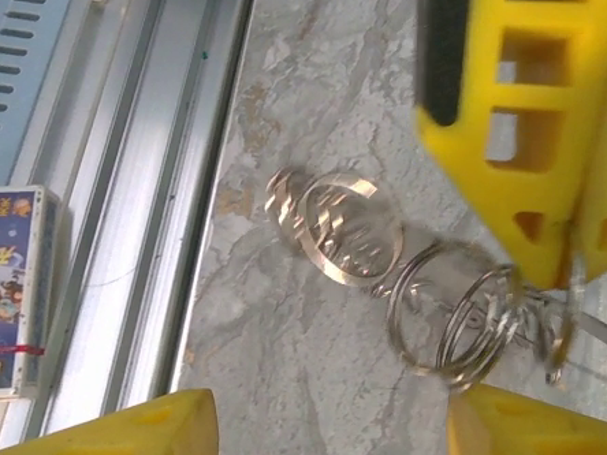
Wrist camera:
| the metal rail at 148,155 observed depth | 26.5 centimetres |
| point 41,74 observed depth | 27.5 centimetres |
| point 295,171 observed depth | 26.3 centimetres |
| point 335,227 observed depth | 25.1 centimetres |
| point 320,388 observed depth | 23.5 centimetres |
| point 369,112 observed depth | 27.2 centimetres |
